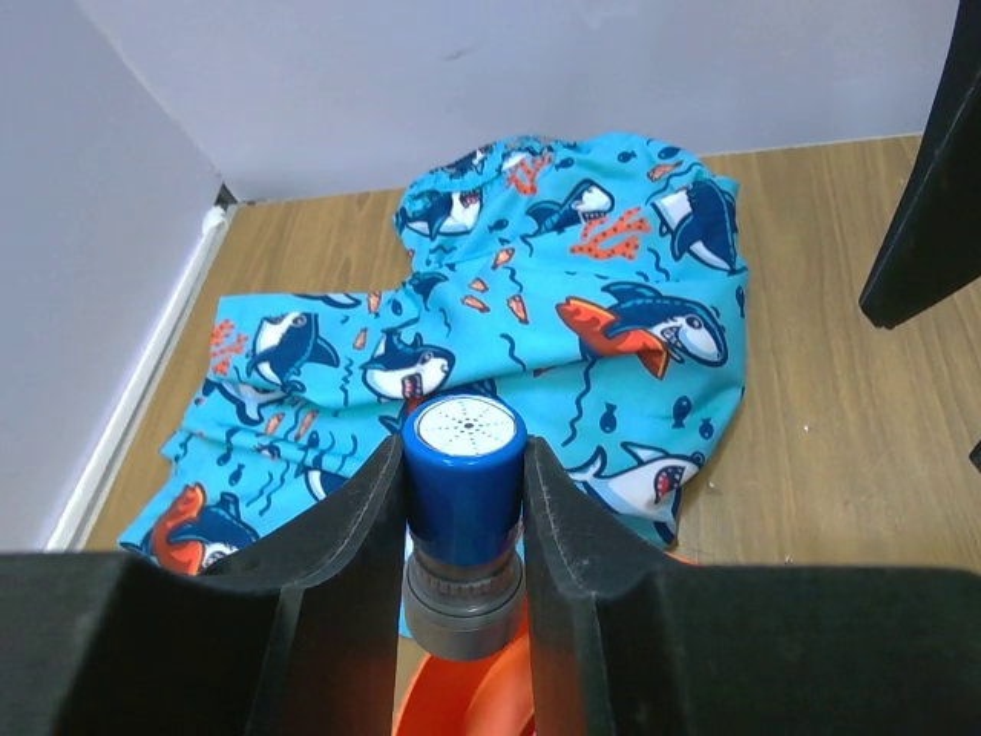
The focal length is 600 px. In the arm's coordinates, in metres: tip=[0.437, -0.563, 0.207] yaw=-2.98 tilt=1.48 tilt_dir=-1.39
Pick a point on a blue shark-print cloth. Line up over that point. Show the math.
Blue shark-print cloth: at (574, 292)
Spot straight below the gripper: (468, 451)
Gap right in the picture ≈ 0.019 m
Gap up in the picture ≈ 0.156 m
Picture right, in the arm's axes = (cos(yaw), sin(yaw)) = (cos(-2.98), sin(-2.98)) = (-0.987, -0.161)
Picture up, in the arm's axes = (-sin(yaw), cos(yaw)) = (0.161, -0.987)
Move = gap right * picture right + gap up * picture up = 0.019 * (-0.987, -0.161) + 0.156 * (0.161, -0.987) = (0.006, -0.157) m
New position = tip + move = (0.437, -0.563) + (0.006, -0.157) = (0.443, -0.720) m
Distance to move = sqrt(0.006^2 + (-0.157)^2) = 0.157 m
Lined up before moving (within 0.02 m)? 0.157 >= 0.02, so no
